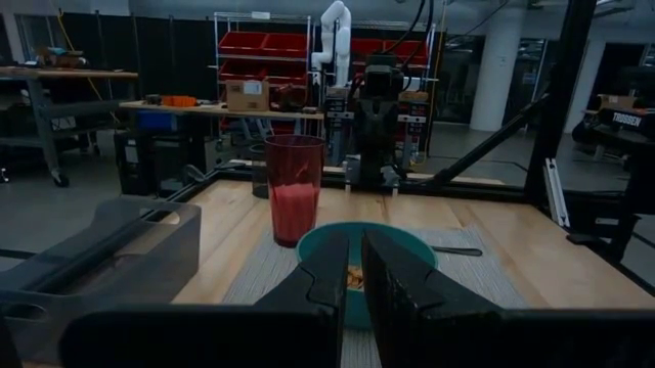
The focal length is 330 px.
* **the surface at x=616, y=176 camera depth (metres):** 4.3
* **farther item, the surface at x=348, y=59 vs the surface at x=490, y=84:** surface at x=490, y=84
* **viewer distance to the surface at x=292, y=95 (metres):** 3.1
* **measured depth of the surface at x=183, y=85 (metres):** 4.5
